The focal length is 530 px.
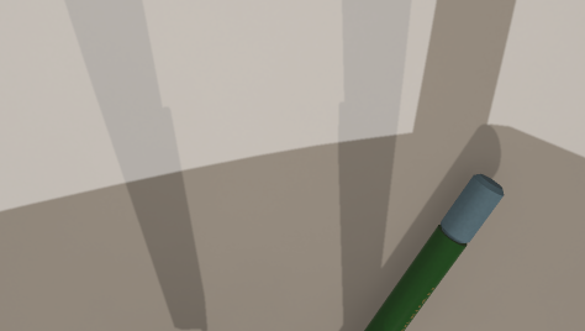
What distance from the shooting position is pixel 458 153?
0.370ft

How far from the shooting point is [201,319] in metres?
0.130

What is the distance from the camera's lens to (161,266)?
0.125 m

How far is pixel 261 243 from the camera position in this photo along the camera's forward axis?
0.401ft

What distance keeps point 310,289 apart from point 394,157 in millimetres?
38

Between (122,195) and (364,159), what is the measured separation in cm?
5.3

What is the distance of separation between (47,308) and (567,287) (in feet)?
0.407

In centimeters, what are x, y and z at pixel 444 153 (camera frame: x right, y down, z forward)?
(3.3, -0.3, 11.3)

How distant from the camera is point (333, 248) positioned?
122 millimetres

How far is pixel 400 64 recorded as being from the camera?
106mm

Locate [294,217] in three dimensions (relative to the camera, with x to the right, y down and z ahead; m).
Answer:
(0.001, 0.012, 0.119)

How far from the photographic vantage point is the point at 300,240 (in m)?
0.121

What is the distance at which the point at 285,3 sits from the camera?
0.103m

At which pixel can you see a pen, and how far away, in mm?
(398, 310), 119 mm

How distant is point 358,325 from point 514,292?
0.038 metres
